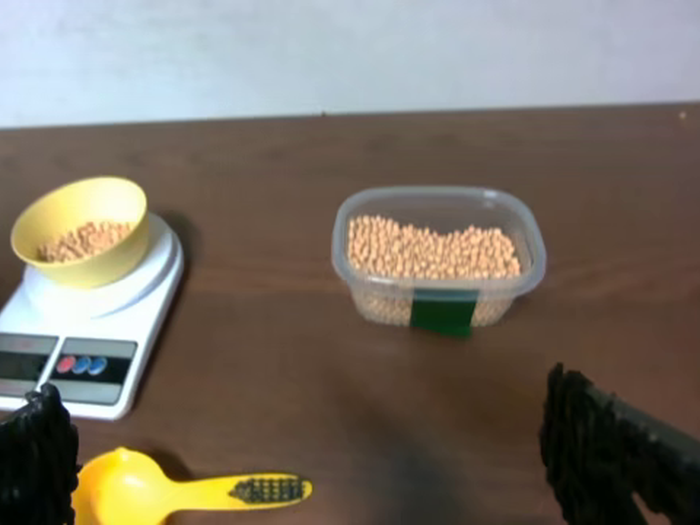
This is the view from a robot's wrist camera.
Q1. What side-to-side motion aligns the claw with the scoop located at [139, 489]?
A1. With respect to the gripper tips, the lateral displacement of the scoop located at [139, 489] is 10.3 cm left.

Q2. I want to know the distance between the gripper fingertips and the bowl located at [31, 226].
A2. The Euclidean distance from the gripper fingertips to the bowl located at [31, 226] is 41.8 cm.

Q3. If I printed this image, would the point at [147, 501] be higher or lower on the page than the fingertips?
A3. The point at [147, 501] is lower in the image.

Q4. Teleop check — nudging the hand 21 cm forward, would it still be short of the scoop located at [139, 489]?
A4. Nope.

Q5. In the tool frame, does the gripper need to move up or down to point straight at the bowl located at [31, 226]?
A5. In gripper coordinates, the vertical direction toward the bowl located at [31, 226] is down.

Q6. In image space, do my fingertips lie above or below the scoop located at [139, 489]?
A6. The fingertips appear above the scoop located at [139, 489] in the photo.

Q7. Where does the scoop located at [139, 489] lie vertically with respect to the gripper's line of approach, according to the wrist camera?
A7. Viewed through the wrist-mounted camera, the scoop located at [139, 489] is displaced vertically from the gripper's boresight by 19.3 cm down.

